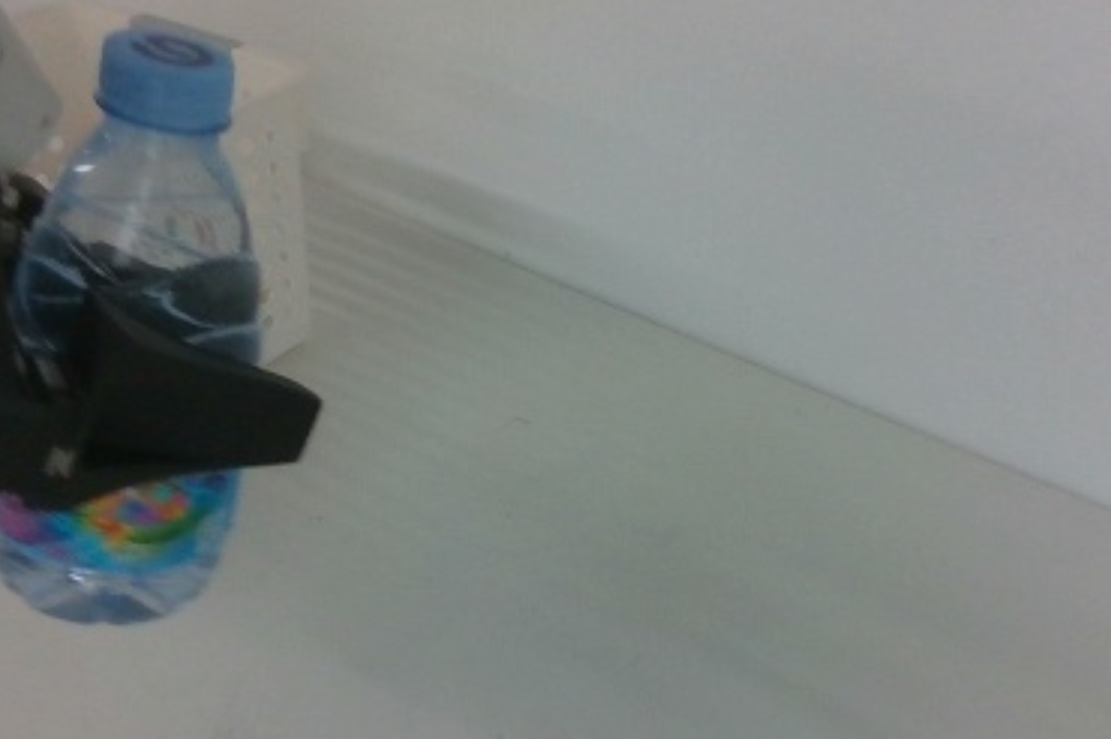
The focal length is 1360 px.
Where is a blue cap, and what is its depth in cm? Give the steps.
Location: (163, 67)
Opposite edges: (99, 73), (233, 88)
Apparent size = sqrt((233 - 99)**2 + (88 - 73)**2) = 135 px
True size ~ 3.2 cm
Depth = focal length * true size / apparent size = 1360 * 3.2 / 135 = 32.2 cm
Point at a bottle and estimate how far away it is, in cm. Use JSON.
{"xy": [142, 232], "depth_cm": 33.2}
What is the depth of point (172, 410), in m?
0.333
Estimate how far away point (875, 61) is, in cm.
60.2
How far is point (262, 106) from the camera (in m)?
0.635
